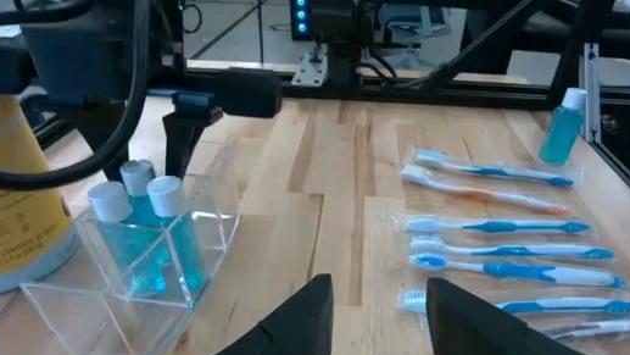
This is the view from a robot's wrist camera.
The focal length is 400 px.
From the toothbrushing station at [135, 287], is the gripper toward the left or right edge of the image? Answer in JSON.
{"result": "right"}
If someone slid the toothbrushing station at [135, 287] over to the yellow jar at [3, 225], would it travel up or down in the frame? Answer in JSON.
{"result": "up"}
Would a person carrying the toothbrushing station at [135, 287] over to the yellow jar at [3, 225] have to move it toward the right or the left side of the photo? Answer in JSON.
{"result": "left"}
